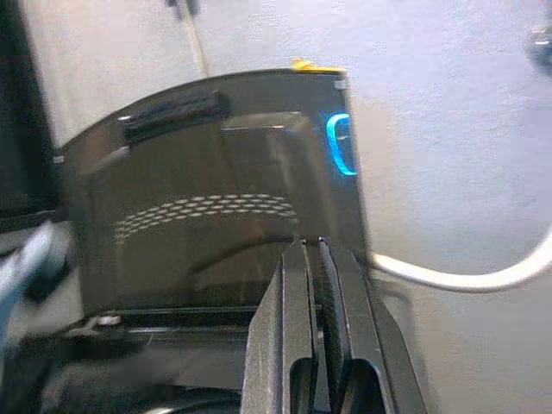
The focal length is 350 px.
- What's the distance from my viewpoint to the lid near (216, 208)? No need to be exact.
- around 457 mm
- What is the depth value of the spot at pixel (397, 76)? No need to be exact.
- around 516 mm
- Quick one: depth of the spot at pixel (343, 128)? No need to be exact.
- around 379 mm
